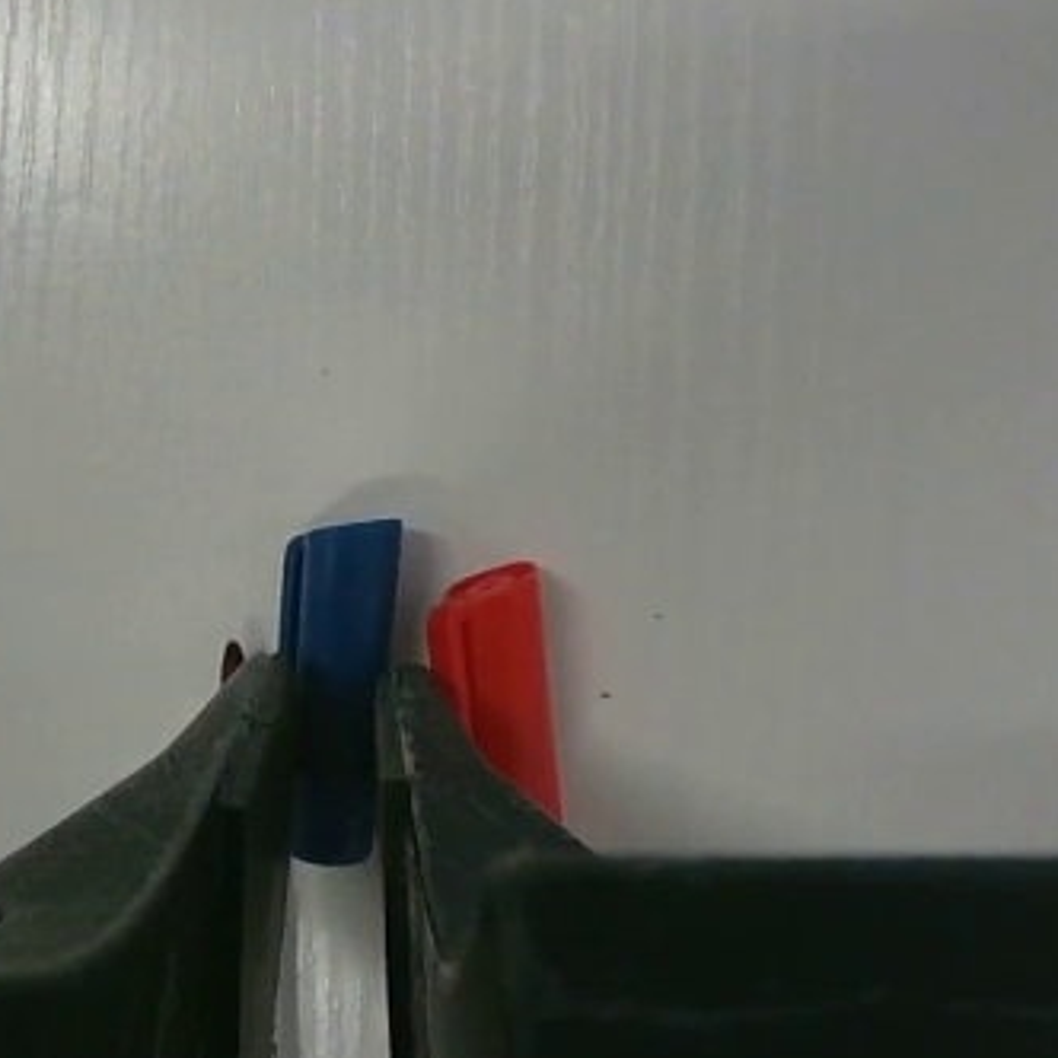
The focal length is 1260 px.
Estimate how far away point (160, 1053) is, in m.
0.067
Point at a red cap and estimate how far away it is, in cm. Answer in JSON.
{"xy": [485, 638], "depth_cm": 14.5}
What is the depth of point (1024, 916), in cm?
3.3
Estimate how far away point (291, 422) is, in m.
0.154
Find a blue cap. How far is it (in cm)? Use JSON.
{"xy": [339, 594], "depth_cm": 14.4}
